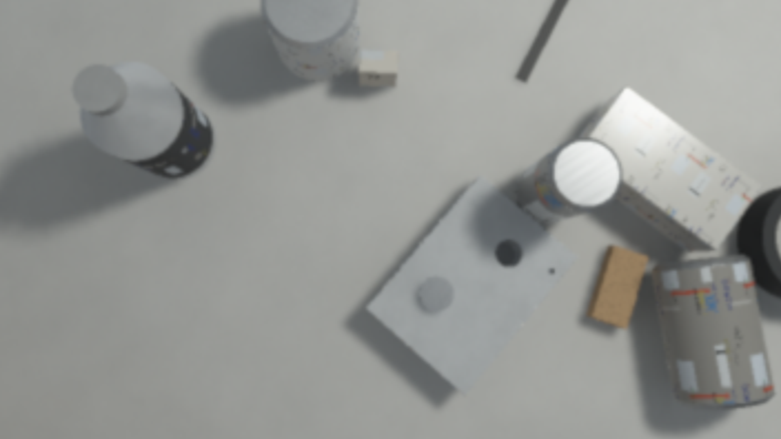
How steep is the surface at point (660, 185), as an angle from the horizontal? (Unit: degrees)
0 deg

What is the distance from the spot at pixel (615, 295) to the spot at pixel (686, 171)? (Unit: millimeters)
116 millimeters

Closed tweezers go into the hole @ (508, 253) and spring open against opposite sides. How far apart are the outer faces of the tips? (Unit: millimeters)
22 millimeters

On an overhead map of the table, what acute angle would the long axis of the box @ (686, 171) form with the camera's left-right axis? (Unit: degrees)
38 deg

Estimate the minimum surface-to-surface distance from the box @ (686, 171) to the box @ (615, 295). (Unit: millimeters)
28 millimeters

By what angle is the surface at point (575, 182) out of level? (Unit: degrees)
0 deg

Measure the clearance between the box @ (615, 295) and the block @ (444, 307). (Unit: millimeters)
29 millimeters

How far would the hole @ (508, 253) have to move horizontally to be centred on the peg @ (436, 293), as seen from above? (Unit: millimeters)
67 millimeters

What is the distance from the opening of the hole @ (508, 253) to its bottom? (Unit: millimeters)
36 millimeters

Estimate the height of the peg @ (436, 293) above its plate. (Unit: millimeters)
6 millimeters

